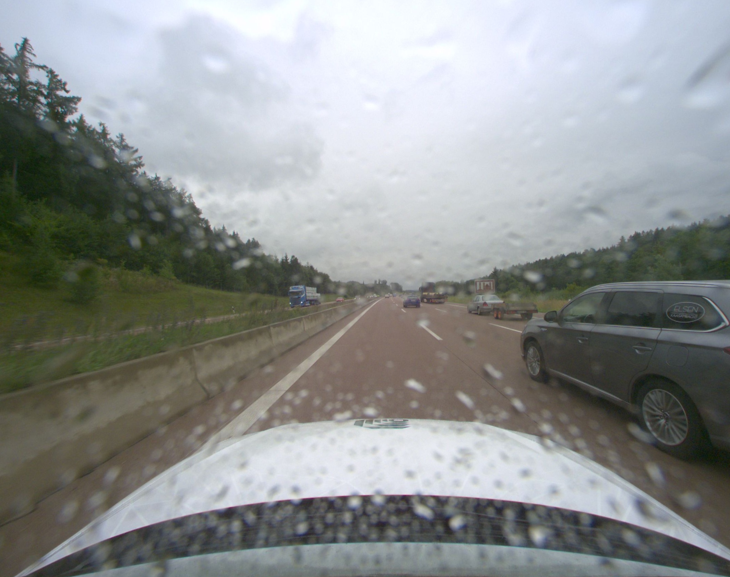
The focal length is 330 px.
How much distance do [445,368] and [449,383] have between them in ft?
3.66

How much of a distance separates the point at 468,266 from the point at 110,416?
51164 mm

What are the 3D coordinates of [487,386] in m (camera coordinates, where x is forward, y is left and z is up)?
(5.38, -2.03, -1.59)

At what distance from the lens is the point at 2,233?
32.8 m

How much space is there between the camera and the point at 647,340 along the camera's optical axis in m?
3.25

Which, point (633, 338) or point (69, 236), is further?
point (69, 236)

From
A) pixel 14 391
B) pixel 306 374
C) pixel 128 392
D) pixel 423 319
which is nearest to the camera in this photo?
pixel 14 391

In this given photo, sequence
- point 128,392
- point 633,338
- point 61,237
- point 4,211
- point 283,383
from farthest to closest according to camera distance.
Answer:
1. point 61,237
2. point 4,211
3. point 283,383
4. point 128,392
5. point 633,338

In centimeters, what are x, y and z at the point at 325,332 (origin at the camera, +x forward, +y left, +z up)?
(1407, 164, -182)

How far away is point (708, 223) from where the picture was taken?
3309 cm

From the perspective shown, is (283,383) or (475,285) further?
(475,285)

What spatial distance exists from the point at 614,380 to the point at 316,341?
8825mm

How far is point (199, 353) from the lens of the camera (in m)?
5.29

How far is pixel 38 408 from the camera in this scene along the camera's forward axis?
284 centimetres

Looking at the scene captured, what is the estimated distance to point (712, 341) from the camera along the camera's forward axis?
8.53 ft

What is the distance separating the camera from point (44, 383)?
121 inches

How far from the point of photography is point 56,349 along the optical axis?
4.78 meters

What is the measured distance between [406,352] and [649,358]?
5834 mm

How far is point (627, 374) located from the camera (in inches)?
137

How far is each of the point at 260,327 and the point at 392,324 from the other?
939 centimetres

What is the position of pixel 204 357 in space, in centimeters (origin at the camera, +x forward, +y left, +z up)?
(541, 255, -109)

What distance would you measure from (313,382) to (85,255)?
185ft
